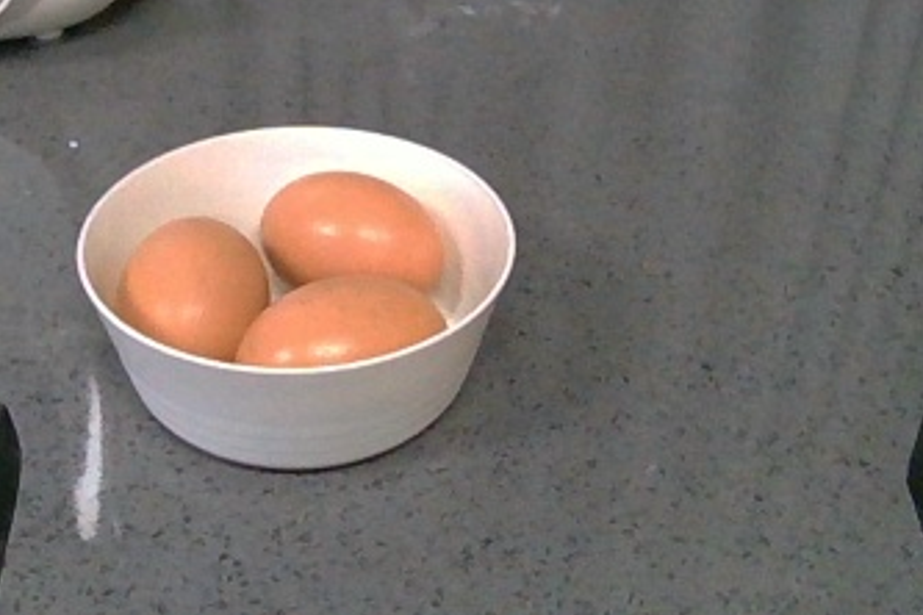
- What distance lies between the bowl at (300, 403) and the tips of the gripper?
- 165 mm
